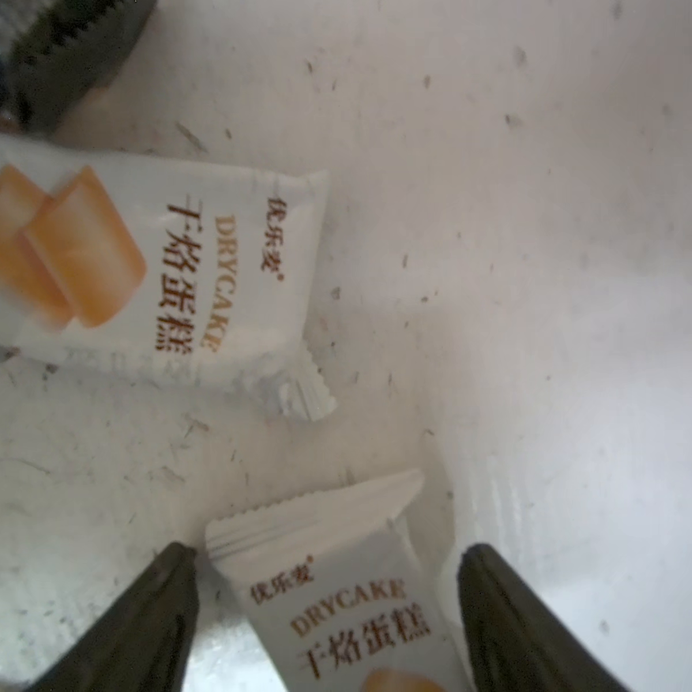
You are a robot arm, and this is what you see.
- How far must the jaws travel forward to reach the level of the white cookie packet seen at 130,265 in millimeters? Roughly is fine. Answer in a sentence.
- That'd be 15mm.
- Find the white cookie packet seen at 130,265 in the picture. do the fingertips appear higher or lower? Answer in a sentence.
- The fingertips are lower in the picture.
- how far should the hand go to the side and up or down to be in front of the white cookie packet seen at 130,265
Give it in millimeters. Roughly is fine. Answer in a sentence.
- That's 41mm left and 66mm up.
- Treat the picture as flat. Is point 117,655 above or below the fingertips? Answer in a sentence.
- In the picture, point 117,655 is below the fingertips.
